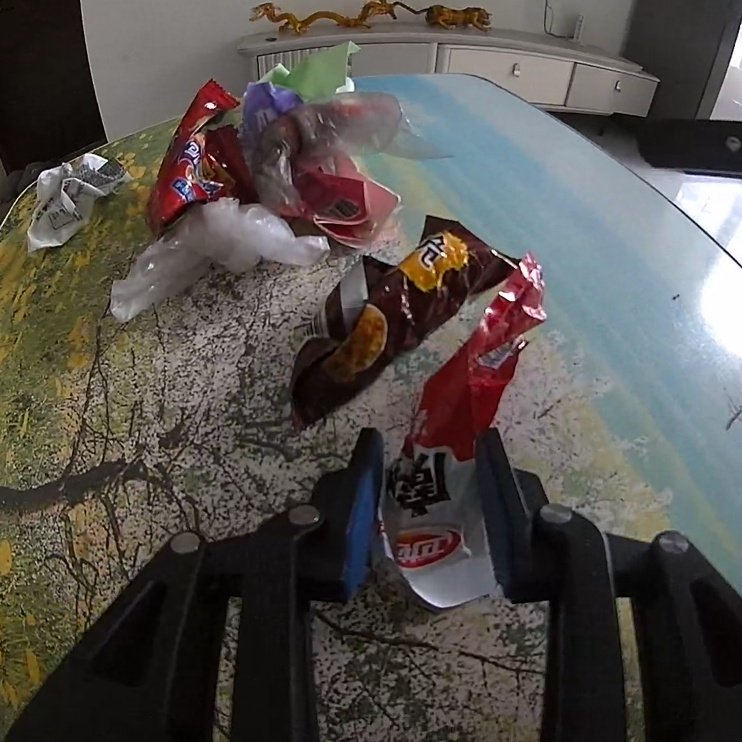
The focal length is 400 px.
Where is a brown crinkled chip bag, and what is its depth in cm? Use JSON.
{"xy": [384, 313], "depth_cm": 13.2}
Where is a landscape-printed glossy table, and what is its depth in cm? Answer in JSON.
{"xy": [599, 261], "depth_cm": 20.7}
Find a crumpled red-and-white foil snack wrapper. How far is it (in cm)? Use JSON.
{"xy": [469, 417], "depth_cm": 11.0}
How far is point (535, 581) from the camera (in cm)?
6.3
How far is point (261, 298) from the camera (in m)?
0.170
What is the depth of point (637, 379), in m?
0.159
